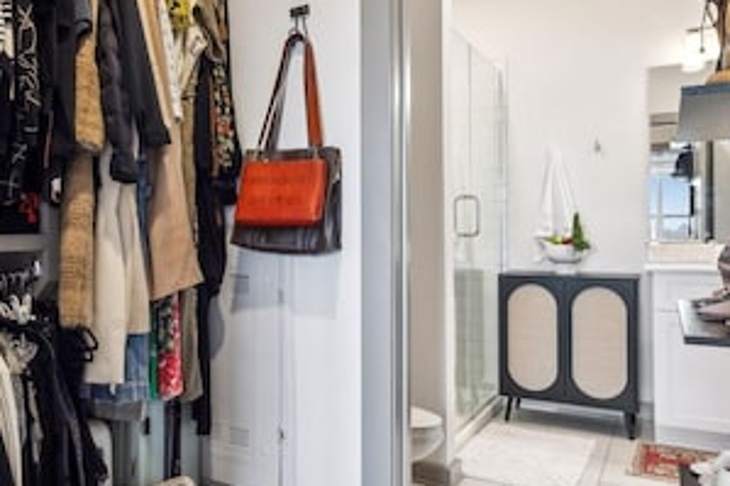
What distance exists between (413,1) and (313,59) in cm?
113

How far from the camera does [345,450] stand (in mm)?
1990

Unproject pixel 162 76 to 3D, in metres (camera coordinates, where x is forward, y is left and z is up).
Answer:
(1.68, 0.53, 0.43)

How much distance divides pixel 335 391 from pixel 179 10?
1.18 metres

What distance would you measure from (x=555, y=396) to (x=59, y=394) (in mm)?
2946

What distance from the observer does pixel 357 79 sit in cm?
195

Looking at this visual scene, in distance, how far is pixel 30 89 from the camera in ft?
4.23

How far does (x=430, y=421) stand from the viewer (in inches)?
106

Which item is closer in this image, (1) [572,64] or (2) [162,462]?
(2) [162,462]

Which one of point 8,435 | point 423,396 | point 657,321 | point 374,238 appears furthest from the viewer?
point 657,321

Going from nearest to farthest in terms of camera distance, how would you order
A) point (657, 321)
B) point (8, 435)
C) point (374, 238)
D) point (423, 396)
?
point (8, 435)
point (374, 238)
point (423, 396)
point (657, 321)

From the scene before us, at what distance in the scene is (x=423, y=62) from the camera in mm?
2979

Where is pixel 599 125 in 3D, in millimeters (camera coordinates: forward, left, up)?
(4183, -1303, 678)

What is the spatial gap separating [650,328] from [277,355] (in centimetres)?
254

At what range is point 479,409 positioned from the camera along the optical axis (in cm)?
383

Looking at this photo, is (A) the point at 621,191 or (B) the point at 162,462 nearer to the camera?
(B) the point at 162,462

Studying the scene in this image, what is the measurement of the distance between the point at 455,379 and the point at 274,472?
1397mm

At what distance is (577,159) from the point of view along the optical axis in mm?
4226

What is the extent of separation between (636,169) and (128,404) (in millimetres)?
3276

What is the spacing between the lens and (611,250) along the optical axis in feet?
13.6

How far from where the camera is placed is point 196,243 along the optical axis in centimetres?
196

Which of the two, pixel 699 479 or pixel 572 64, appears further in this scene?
pixel 572 64

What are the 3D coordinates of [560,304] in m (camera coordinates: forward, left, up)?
(3.85, -1.00, -0.33)
